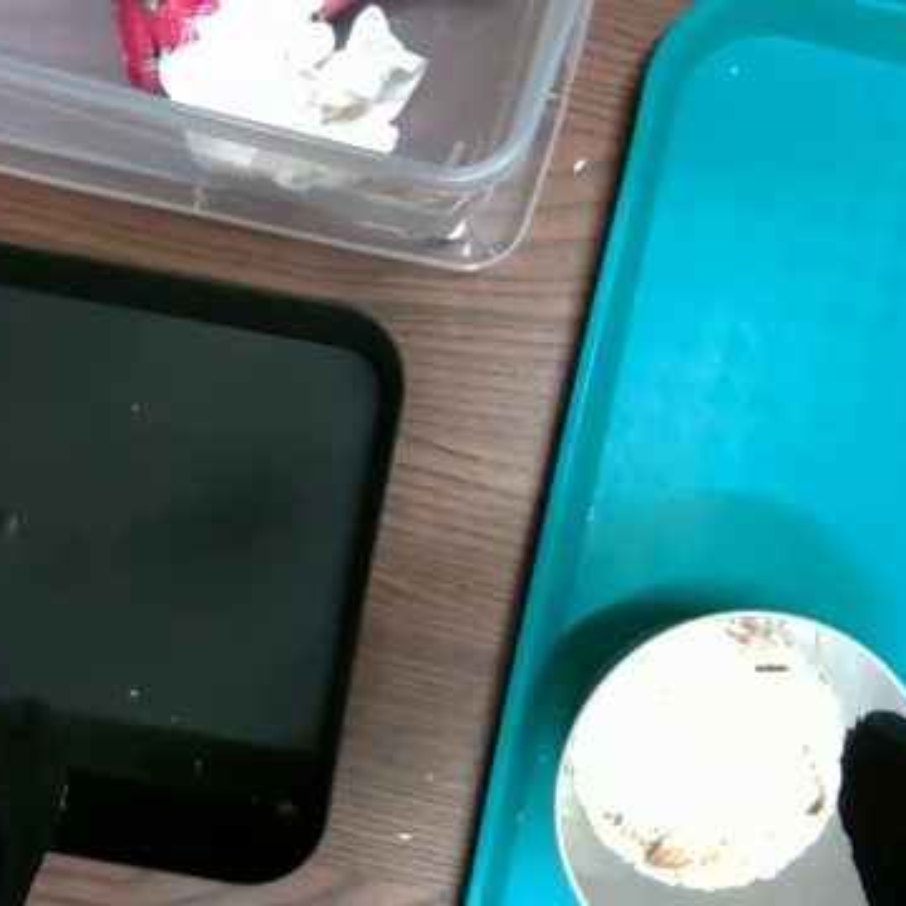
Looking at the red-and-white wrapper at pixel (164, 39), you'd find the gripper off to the right in this shot.
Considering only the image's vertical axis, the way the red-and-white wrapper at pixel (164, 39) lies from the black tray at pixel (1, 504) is up.
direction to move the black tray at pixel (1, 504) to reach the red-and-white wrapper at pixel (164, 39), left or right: right
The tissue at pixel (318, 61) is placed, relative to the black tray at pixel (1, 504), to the right in this shot.
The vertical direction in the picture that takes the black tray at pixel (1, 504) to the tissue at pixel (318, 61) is up.
